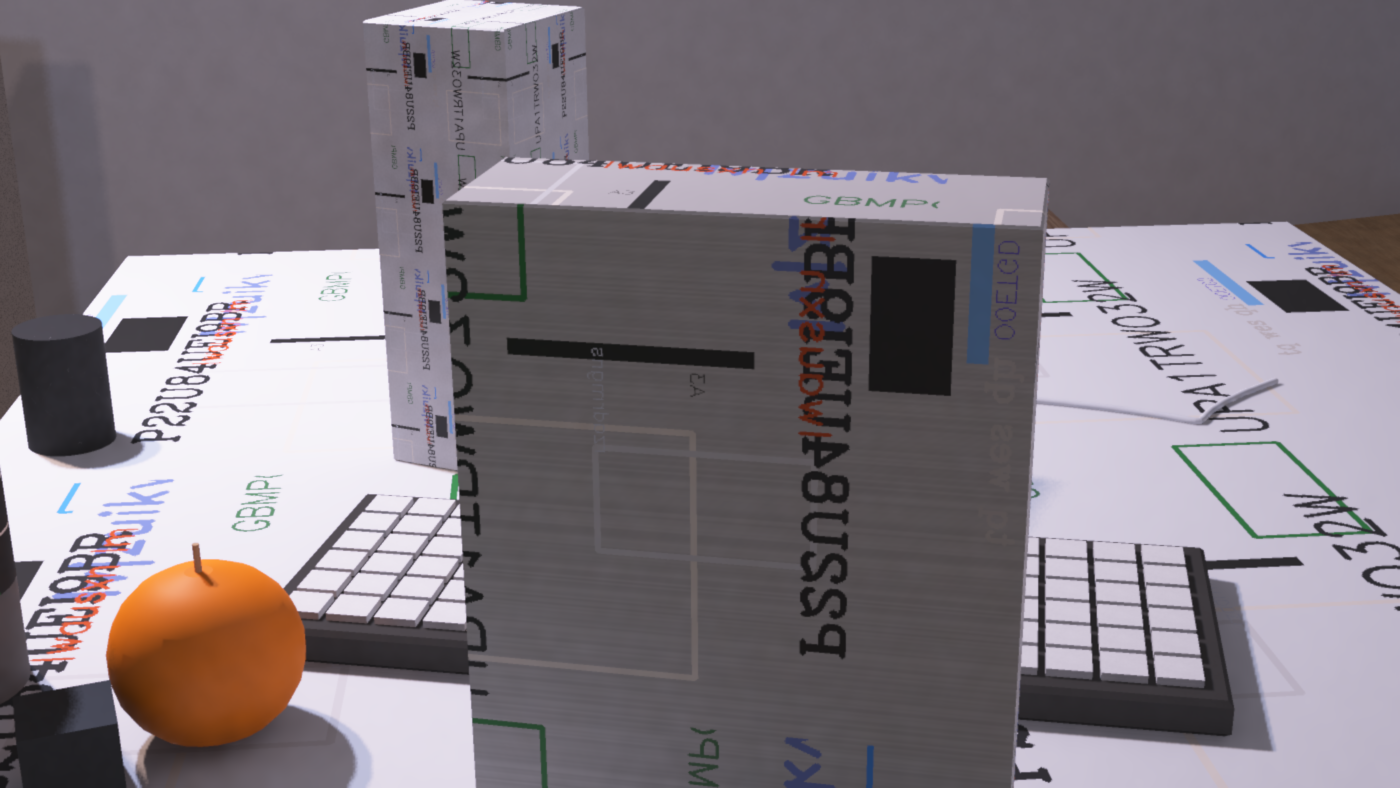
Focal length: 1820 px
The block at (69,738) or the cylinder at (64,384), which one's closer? The block is nearer.
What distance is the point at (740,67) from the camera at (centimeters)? Approximately 415.6 cm.
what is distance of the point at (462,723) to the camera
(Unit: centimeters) That's 64.0 cm.
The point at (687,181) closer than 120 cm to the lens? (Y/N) Y
